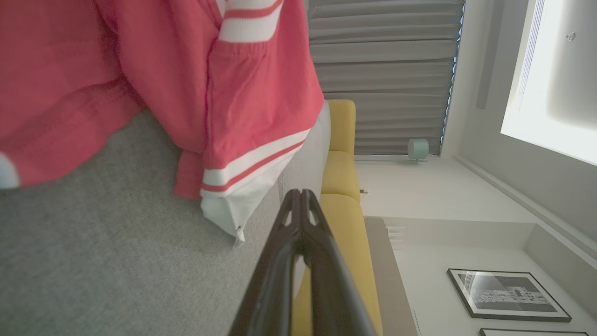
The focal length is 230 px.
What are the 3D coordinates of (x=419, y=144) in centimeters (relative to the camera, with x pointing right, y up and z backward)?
(167.6, 47.5, -316.2)

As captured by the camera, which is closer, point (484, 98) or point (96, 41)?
point (96, 41)

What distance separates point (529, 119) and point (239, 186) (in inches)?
122.27

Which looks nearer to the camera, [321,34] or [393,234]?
[393,234]

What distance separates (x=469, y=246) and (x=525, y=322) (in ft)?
2.426

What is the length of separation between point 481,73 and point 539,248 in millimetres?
2445

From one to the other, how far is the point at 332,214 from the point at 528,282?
152.7 cm

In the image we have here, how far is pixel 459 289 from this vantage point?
5.133ft

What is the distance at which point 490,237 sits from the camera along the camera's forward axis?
75.52 inches

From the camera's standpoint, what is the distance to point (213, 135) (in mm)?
109

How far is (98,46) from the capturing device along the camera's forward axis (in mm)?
89

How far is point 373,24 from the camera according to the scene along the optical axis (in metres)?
3.080

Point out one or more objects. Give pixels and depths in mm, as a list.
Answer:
- jersey (186, 84): 101 mm

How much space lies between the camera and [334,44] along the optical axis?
3246mm

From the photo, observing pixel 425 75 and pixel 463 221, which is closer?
pixel 463 221

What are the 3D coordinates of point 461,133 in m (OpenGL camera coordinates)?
(2.456, 0.682, -3.378)

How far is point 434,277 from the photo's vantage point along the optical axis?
1689 millimetres

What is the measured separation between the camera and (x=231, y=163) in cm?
12.4
